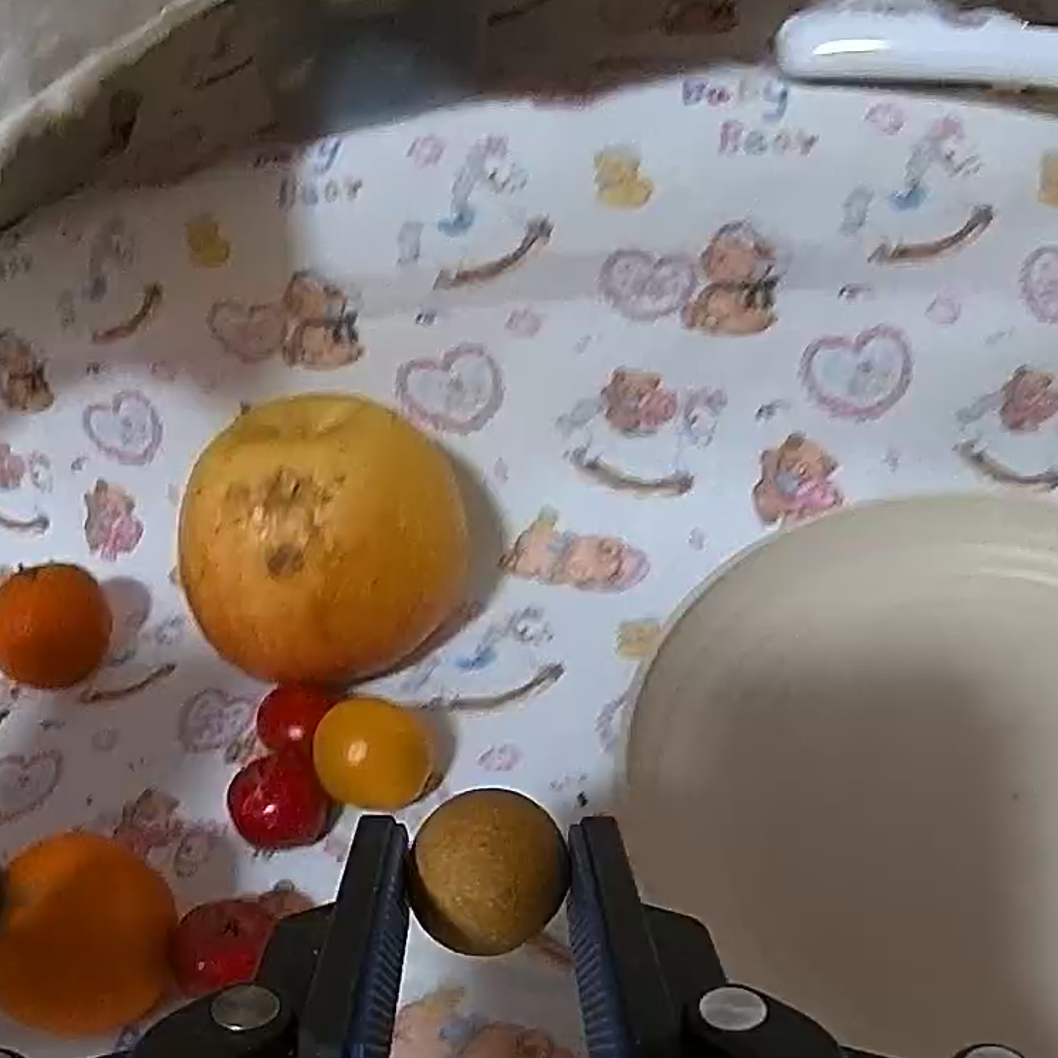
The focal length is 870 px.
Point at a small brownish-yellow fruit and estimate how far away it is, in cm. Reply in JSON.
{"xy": [489, 869], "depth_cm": 11.2}
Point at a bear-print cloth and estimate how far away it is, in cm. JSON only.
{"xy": [773, 341], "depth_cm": 25.0}
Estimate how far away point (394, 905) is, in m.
0.10
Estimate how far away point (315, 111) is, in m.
0.24
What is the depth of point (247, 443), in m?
0.23
